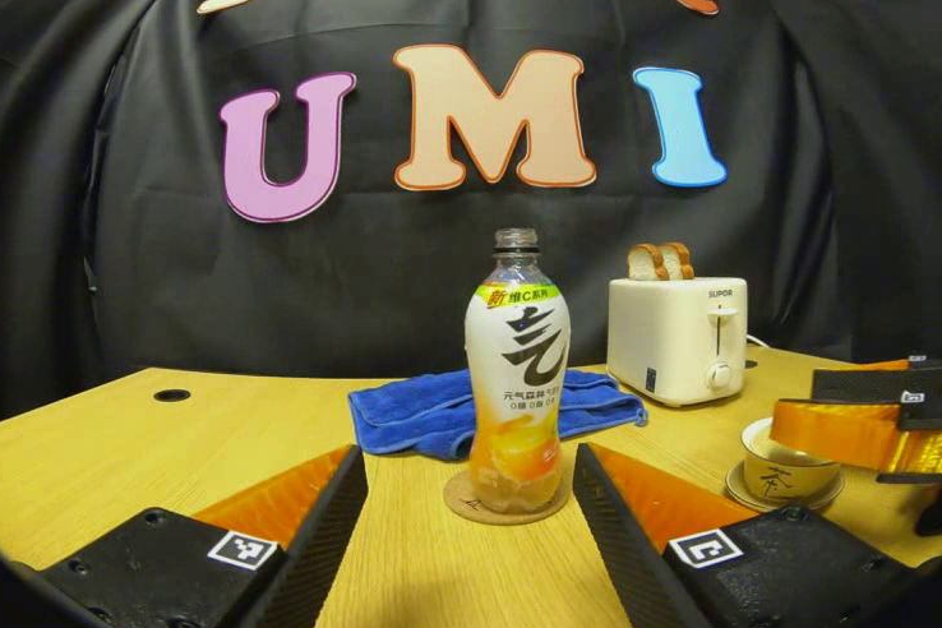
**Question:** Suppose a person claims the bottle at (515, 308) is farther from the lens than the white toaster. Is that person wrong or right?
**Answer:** wrong

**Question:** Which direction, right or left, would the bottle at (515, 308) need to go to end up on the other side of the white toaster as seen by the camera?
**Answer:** right

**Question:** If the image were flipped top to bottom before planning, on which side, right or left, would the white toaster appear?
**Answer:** right

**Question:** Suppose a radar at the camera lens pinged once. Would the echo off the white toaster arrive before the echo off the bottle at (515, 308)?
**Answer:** no

